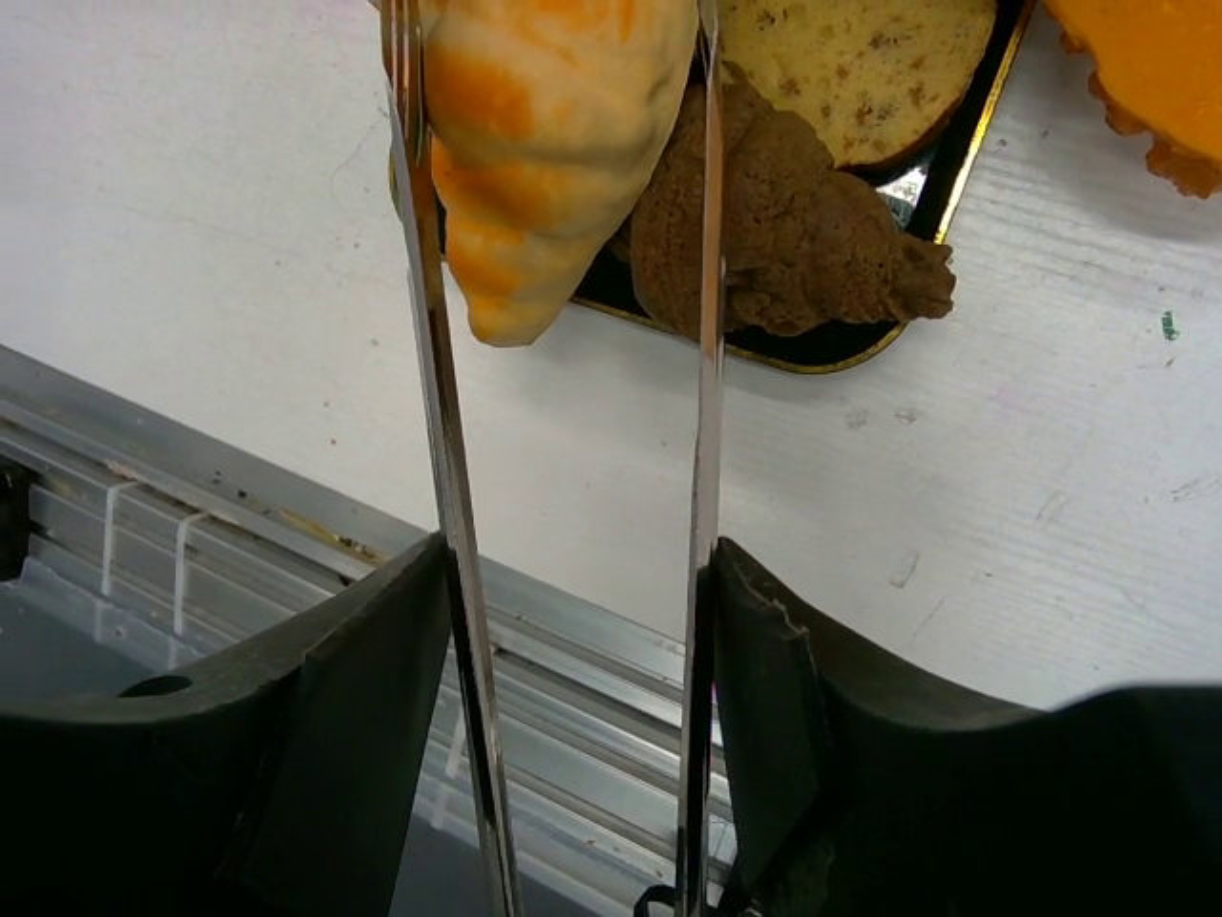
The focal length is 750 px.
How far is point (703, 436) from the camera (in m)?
0.259
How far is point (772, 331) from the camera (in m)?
0.214
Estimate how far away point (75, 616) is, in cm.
41.2
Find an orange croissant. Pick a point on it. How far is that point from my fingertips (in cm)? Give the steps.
Where the fingertips would meet: pixel (579, 553), depth ≈ 14.9 cm
Orange croissant: pixel (554, 94), depth ≈ 16.0 cm
Forward = object depth - fingertip depth = 16.0 - 14.9 = 1.1 cm
Right of the fingertips ≈ -0.6 cm
Down from the fingertips ≈ -9.7 cm
Distance = sqrt(forward^2 + right^2 + down^2) = sqrt(1.1^2 + (-0.6)^2 + (-9.7)^2) = 9.8 cm
